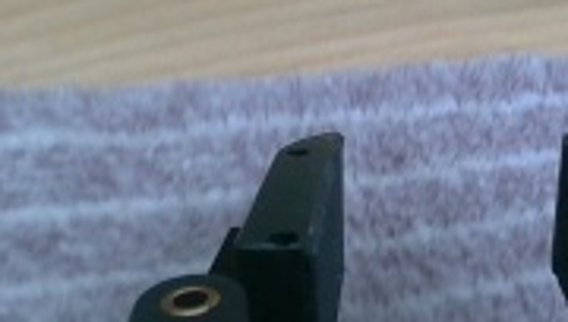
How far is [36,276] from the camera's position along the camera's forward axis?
12.1 centimetres

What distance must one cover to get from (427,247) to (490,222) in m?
0.014

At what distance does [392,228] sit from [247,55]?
0.060 m

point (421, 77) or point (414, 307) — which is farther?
point (421, 77)

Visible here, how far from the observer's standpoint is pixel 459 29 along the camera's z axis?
0.176m

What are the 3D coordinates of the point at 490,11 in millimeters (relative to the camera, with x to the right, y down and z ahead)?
(57, -41, 181)

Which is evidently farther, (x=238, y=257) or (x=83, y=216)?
(x=83, y=216)

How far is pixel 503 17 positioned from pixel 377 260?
0.299 ft

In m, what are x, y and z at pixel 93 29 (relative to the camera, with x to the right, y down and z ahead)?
(-0.043, -0.030, 0.166)

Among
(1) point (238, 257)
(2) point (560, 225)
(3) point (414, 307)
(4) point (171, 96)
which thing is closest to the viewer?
(1) point (238, 257)

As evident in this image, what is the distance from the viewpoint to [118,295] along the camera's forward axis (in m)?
0.119

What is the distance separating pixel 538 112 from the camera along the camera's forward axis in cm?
14.3

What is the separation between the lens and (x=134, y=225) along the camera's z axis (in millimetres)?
126

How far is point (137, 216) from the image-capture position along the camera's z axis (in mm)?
127

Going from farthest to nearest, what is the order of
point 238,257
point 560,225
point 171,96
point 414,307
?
point 171,96, point 414,307, point 560,225, point 238,257

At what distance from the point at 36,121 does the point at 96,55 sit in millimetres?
28

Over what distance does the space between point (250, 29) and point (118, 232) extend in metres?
0.066

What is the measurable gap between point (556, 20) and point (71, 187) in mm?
132

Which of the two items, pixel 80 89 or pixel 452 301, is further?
pixel 80 89

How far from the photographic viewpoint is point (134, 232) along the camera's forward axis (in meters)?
0.125

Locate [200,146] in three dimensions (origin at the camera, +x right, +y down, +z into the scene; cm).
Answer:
(-1.5, -0.3, 13.5)

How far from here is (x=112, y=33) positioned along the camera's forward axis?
6.51 inches

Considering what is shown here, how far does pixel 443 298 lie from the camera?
121mm
